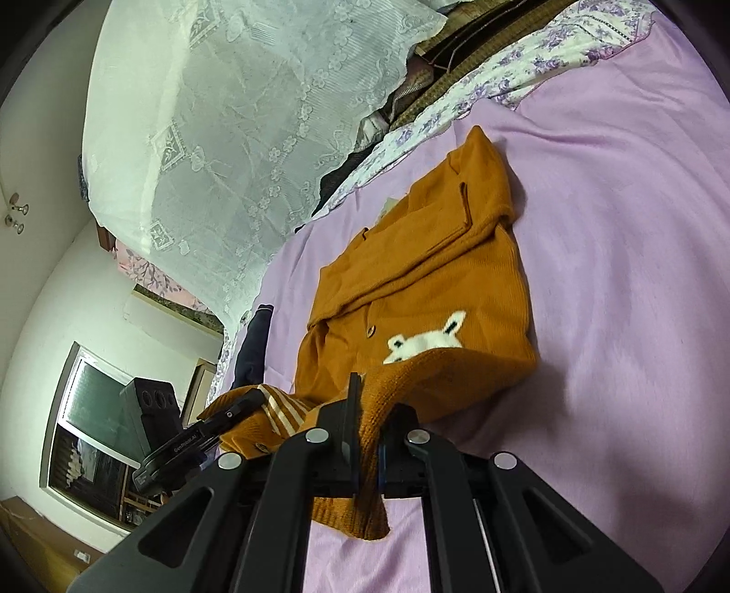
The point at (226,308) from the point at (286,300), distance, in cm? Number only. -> 77.0
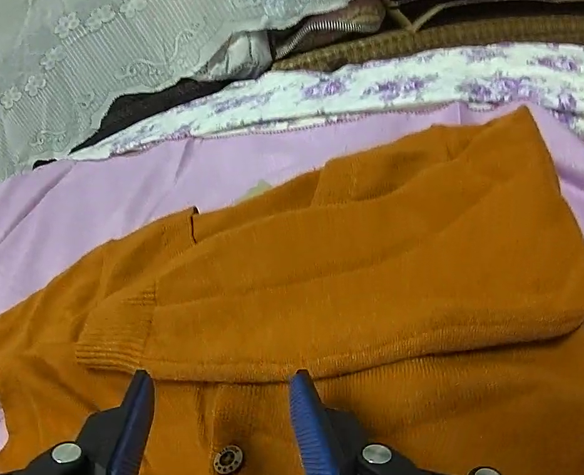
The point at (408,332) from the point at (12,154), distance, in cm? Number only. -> 77.2
